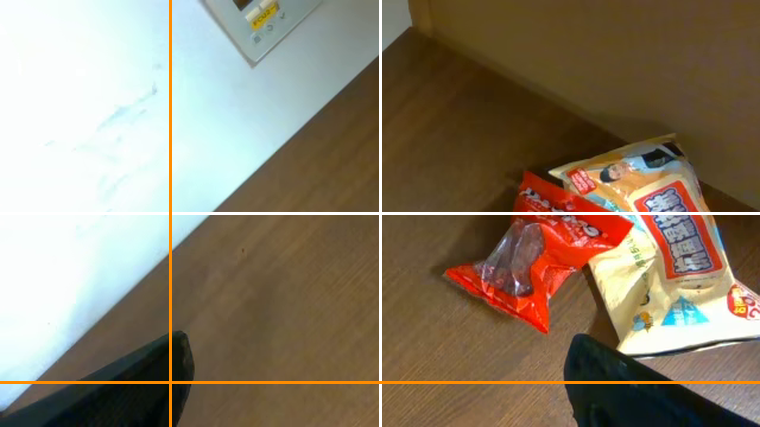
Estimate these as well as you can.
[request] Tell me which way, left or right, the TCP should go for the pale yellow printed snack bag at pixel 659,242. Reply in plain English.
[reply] Measured against the claw, the pale yellow printed snack bag at pixel 659,242 lies right.
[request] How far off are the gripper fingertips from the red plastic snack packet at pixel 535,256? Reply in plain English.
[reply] The Euclidean distance from the gripper fingertips to the red plastic snack packet at pixel 535,256 is 0.305m.
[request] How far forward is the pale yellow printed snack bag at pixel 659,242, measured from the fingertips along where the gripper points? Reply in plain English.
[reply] The pale yellow printed snack bag at pixel 659,242 lies ahead of the gripper tips, along the gripper axis, by 0.236m.
